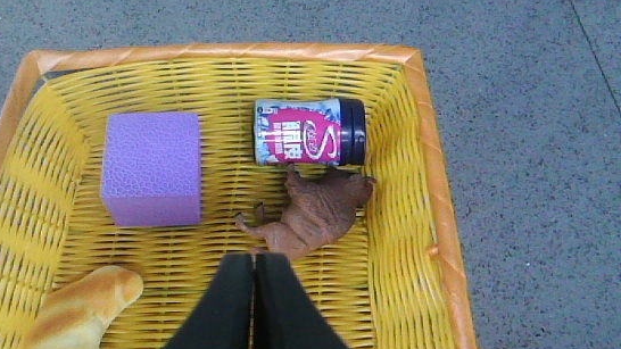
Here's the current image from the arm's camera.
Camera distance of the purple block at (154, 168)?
35.6 cm
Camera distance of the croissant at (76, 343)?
32.6 cm
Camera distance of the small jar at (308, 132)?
38.7 cm
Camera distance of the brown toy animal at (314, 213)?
37.1 cm
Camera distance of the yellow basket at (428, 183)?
34.9 cm
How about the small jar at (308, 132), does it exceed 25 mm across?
yes
